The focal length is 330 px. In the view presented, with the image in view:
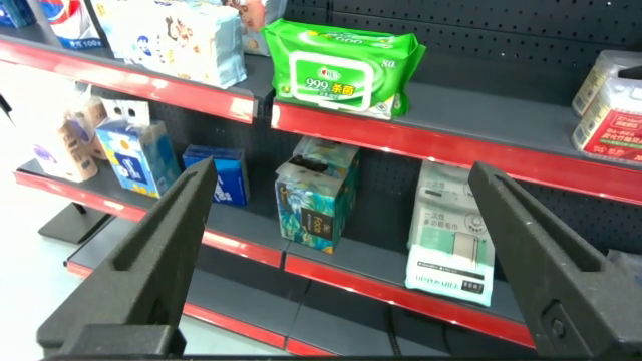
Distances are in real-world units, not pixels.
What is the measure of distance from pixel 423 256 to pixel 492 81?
36.2cm

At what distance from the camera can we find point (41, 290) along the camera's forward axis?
108.7cm

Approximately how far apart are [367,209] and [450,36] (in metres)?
0.434

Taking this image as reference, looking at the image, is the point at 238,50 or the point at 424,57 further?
the point at 424,57

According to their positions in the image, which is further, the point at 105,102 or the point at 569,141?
the point at 105,102

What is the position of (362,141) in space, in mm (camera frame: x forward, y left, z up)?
(479, -61, 65)

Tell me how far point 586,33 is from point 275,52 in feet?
1.791

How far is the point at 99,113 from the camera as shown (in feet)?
2.723

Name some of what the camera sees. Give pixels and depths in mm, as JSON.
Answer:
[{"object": "flat white-and-green packet", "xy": [453, 241], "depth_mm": 704}, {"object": "green wipes pack", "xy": [344, 69], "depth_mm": 422}, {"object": "teal box", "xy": [320, 191], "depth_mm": 644}]

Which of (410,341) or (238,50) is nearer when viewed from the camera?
(238,50)

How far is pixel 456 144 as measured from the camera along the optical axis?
449mm

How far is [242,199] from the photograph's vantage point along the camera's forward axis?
83.0cm

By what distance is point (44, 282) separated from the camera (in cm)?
110.8

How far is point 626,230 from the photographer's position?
30.45 inches

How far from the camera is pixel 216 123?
0.919m

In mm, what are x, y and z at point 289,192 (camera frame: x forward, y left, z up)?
(667, 62, -10)

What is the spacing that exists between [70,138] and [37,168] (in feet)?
0.580

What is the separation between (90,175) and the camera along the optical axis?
883mm
